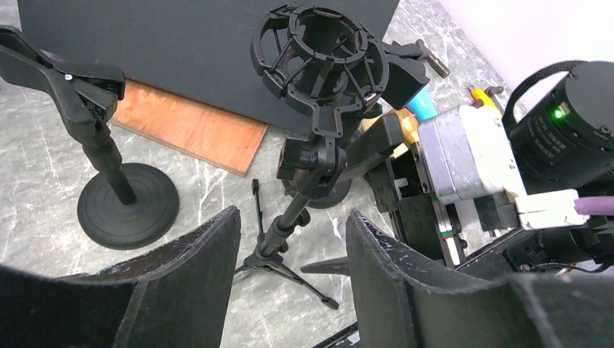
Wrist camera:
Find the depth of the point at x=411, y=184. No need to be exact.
227 millimetres

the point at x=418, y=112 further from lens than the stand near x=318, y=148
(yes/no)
Yes

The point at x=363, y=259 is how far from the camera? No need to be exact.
104 millimetres

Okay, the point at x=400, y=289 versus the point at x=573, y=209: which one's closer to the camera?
The point at x=400, y=289

